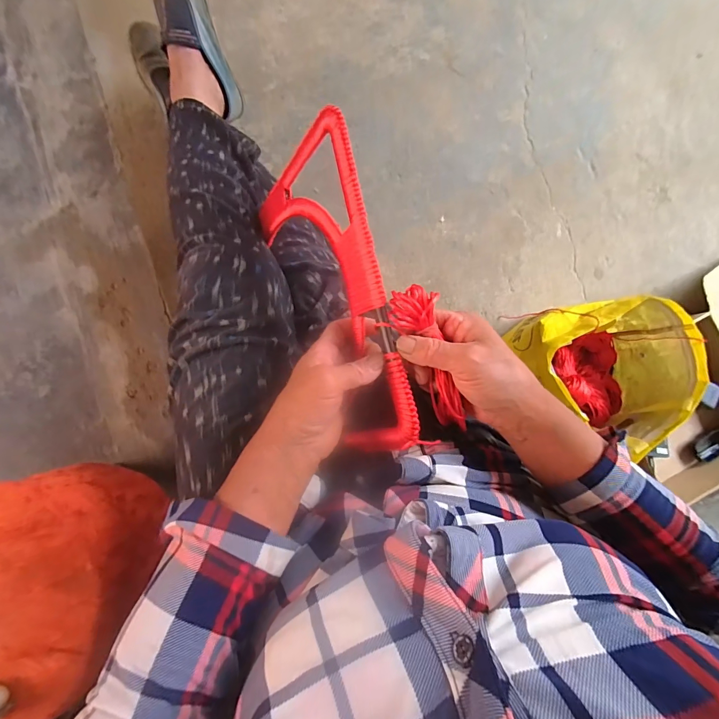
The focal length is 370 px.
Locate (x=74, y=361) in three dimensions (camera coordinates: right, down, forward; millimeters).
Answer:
(-560, 4, 721)

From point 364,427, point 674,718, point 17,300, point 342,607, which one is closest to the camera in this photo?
point 674,718

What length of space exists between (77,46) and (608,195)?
3.667 ft

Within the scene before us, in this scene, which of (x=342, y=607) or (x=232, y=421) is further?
(x=232, y=421)

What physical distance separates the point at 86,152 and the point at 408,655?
0.913 m

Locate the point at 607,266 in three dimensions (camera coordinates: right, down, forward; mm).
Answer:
(546, -205, 808)

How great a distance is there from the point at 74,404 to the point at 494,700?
832 mm

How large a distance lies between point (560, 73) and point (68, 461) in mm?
1321

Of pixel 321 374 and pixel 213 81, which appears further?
pixel 213 81

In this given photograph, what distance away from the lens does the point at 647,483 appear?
296mm

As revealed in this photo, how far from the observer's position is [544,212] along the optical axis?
2.603ft

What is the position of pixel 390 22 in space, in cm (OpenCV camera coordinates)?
(6.2, -68.1, 74.1)

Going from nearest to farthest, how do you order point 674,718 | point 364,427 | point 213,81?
point 674,718
point 364,427
point 213,81

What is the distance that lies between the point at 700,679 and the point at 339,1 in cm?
105.0

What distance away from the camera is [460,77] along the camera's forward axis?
2.543 feet

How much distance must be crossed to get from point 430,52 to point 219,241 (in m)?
0.680

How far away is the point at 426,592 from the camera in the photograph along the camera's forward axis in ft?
0.728

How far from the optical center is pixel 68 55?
2.271 feet

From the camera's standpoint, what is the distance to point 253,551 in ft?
0.878

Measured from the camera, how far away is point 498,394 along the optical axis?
0.938 ft

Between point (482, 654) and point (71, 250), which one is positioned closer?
point (482, 654)

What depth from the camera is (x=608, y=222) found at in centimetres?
81.0

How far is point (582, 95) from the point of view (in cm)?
81.5
